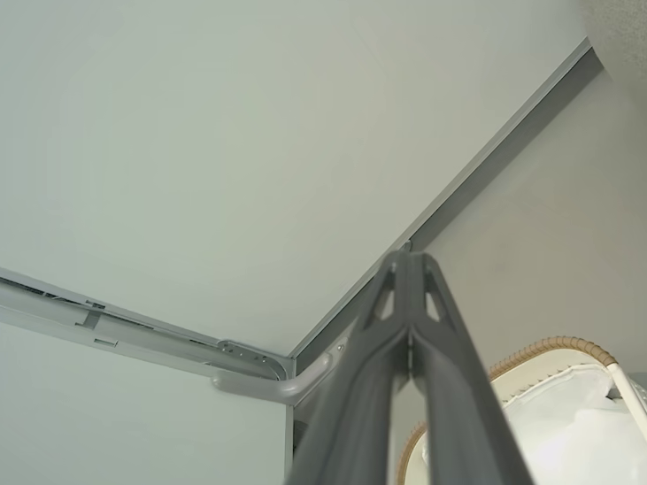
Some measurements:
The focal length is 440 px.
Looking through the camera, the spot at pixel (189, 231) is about 83.5 cm away.
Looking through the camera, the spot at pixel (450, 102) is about 68.3 cm away.
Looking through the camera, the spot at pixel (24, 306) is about 82.7 cm away.
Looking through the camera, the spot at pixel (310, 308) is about 97.4 cm away.
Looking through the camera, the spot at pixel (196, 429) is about 82.6 cm away.
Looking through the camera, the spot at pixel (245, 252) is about 87.1 cm away.
